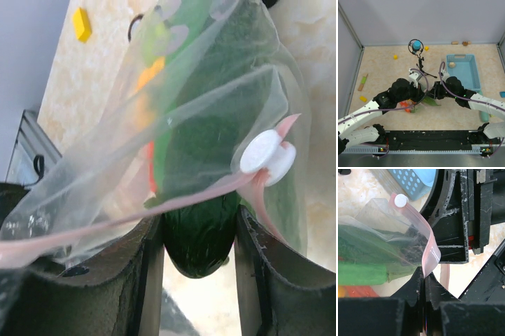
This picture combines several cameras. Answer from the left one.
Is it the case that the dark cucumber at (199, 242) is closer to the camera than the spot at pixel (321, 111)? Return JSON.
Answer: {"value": true}
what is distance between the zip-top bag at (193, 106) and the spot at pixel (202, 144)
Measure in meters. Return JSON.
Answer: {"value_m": 0.017}
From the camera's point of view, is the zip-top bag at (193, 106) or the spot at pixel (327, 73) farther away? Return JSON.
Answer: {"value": "spot at pixel (327, 73)"}
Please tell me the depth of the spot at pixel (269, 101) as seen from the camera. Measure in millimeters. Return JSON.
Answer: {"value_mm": 139}
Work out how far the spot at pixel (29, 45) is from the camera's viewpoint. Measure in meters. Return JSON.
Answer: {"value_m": 0.626}
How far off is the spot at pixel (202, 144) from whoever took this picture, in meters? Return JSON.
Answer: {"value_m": 0.130}
